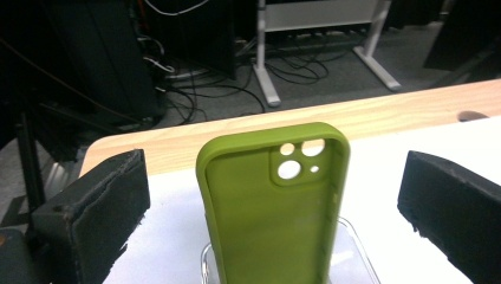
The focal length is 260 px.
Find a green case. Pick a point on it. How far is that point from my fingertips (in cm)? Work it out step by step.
Where the fingertips would meet: at (272, 159), depth ≈ 11.4 cm
Green case: at (272, 208), depth ≈ 14.9 cm
Ahead = object depth − fingertip depth = 14.9 − 11.4 = 3.5 cm
Right of the fingertips ≈ 0.3 cm
Down from the fingertips ≈ 3.1 cm
Total distance = √(ahead² + right² + down²) = √(3.5² + 0.3² + 3.1²) = 4.7 cm
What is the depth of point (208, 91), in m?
1.536
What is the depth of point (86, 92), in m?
1.099
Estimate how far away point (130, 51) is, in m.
1.034
